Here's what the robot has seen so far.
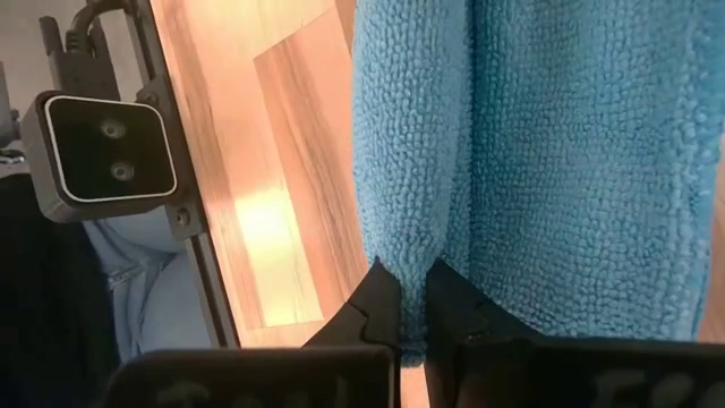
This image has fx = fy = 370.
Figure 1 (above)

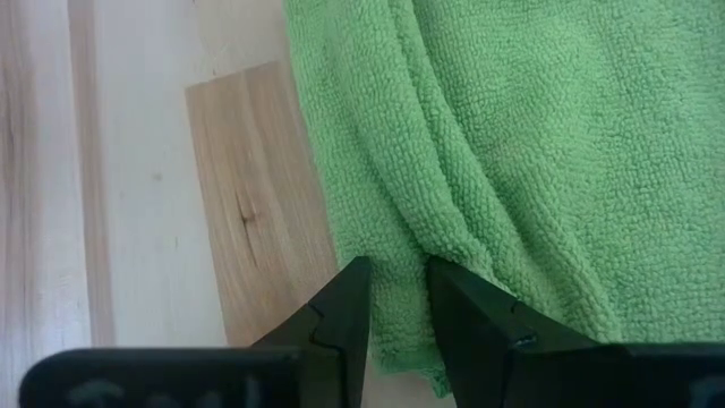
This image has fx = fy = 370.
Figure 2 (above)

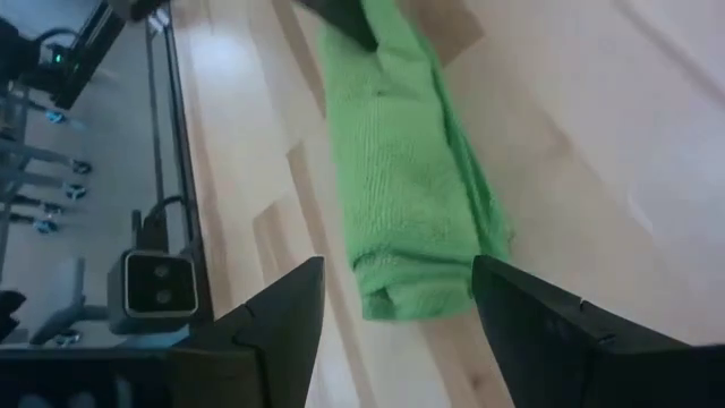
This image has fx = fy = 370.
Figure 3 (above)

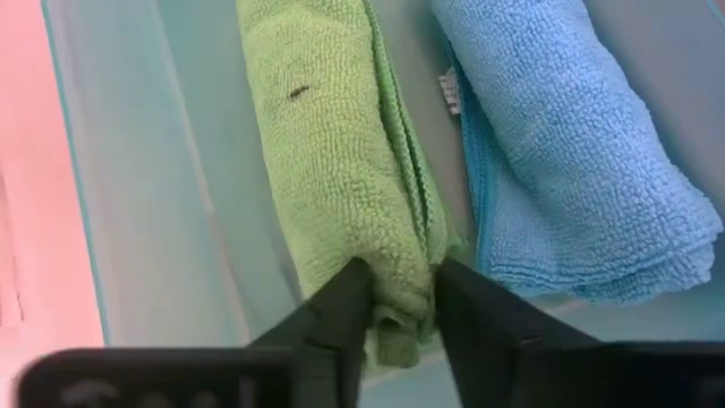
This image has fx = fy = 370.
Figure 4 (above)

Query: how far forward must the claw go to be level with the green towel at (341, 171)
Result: around 1.5 cm
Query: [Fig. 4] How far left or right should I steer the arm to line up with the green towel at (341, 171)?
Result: left by 1.7 cm
